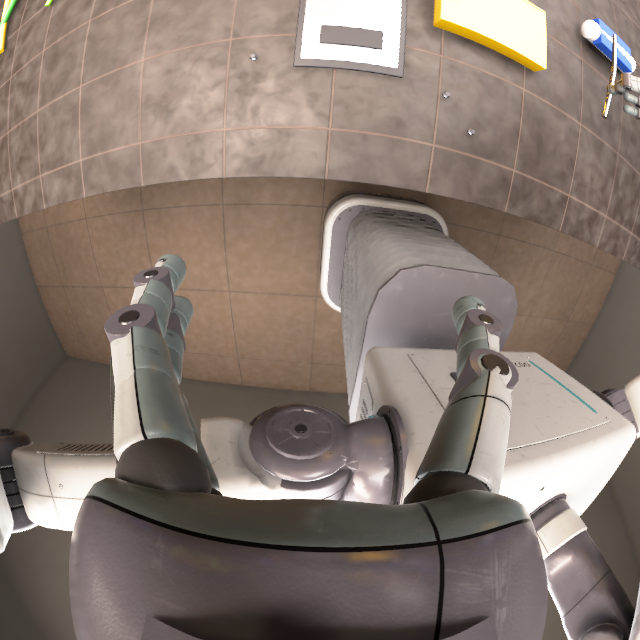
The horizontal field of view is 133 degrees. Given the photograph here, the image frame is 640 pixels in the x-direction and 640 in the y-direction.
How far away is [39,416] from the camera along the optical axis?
3.799ft

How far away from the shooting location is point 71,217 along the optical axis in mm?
1074

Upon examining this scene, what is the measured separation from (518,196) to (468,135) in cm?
14.6

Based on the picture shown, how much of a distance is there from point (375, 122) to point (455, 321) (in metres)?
0.35

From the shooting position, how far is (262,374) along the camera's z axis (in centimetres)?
168.2

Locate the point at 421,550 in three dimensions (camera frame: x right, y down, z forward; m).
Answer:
(0.012, 0.028, 0.024)

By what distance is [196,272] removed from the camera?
129.7 centimetres

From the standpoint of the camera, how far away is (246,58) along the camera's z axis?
0.27 m

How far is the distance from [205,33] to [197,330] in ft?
4.83

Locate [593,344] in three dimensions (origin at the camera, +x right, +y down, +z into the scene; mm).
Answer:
(2165, 194, 1400)

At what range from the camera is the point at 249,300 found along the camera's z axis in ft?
4.55

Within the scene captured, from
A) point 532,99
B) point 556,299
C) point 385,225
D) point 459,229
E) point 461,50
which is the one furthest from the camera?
point 556,299

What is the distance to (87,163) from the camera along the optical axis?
330 millimetres

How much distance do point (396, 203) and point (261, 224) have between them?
1.986ft

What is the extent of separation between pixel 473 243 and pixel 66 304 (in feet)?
8.68

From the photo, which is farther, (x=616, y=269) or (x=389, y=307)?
(x=616, y=269)

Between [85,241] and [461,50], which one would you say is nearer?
[461,50]

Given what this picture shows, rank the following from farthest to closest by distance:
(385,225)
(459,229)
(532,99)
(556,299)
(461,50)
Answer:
1. (556,299)
2. (459,229)
3. (385,225)
4. (532,99)
5. (461,50)

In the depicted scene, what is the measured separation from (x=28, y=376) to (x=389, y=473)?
2.56 m

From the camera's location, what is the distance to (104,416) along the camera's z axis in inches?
52.69

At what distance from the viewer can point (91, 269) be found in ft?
4.16

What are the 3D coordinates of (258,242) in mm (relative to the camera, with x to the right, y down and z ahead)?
(-284, -358, 1213)

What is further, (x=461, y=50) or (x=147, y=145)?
(x=147, y=145)
